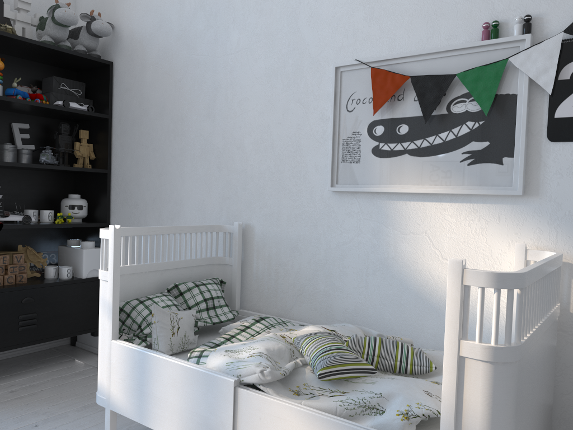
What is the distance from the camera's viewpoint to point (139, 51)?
267cm

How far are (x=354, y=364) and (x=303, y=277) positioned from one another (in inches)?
30.0

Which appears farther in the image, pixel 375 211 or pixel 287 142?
pixel 287 142

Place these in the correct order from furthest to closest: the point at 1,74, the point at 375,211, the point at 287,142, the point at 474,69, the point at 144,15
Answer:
the point at 144,15 → the point at 1,74 → the point at 287,142 → the point at 375,211 → the point at 474,69

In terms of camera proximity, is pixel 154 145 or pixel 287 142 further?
pixel 154 145

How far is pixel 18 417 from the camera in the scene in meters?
2.05

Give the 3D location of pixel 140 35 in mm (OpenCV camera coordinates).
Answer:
(-780, -981, 2655)

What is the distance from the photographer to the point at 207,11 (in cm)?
236

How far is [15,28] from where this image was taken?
2605mm

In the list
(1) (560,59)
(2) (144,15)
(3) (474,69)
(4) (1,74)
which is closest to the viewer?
(1) (560,59)

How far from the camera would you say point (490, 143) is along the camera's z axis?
1589 mm

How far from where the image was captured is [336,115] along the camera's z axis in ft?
6.31

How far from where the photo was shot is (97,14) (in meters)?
2.88

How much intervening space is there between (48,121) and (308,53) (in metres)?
1.68

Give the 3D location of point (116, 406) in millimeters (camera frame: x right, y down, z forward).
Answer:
(-575, 633, 1679)

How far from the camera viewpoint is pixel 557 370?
4.94 feet

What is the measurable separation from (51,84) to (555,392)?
108 inches

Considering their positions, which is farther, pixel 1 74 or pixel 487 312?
pixel 1 74

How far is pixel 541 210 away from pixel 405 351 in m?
0.61

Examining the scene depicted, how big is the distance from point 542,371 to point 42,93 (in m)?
2.69

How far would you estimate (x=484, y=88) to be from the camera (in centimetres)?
158

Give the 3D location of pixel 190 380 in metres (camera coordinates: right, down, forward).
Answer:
(-0.28, 0.48, 1.46)

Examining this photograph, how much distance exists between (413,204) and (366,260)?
281 mm
